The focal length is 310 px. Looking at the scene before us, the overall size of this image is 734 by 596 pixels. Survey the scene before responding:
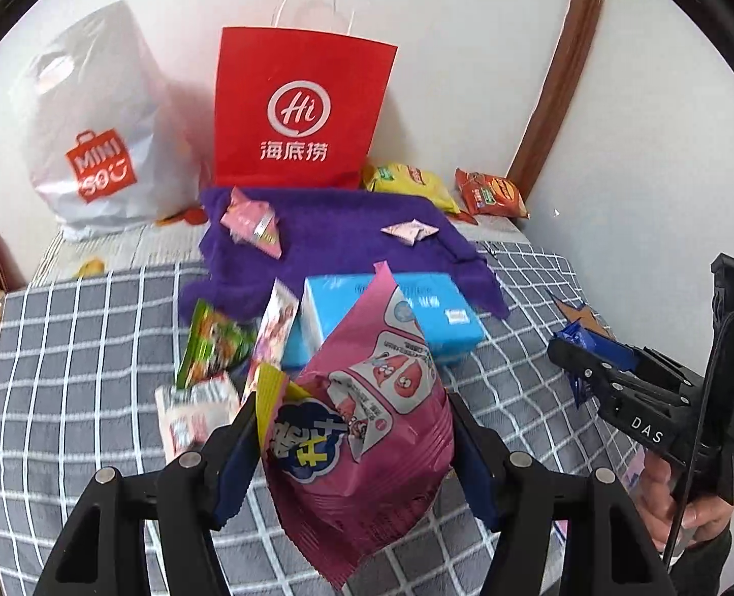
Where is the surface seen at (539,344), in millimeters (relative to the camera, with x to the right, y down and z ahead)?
(230, 58, 368)

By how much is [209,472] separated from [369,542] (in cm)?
6.4

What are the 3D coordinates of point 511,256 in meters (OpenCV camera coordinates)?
(0.257, -0.077, 0.512)

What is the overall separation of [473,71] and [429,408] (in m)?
0.676

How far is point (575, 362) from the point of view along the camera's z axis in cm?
16.3

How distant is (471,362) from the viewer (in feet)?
1.055

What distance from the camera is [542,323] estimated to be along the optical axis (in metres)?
0.406

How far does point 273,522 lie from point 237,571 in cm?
5.0

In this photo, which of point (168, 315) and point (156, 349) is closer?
point (156, 349)

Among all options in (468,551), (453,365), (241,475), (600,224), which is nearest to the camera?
(241,475)

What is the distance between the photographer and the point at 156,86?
0.795 feet

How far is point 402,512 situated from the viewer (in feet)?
0.287

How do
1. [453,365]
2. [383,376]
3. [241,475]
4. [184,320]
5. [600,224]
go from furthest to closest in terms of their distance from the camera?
[600,224]
[453,365]
[184,320]
[383,376]
[241,475]

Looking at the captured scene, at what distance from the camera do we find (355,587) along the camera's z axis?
0.149 m

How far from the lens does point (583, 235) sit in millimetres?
583

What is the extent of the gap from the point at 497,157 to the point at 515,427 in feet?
2.145

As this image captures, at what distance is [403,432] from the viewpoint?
8.7cm

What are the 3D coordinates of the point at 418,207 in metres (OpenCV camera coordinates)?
(0.085, -0.150, 0.499)

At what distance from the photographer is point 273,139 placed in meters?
0.380

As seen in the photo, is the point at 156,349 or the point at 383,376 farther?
the point at 156,349

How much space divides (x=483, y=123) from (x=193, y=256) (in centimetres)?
64.4

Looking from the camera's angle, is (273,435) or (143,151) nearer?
(273,435)

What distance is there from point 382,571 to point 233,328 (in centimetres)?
23.1
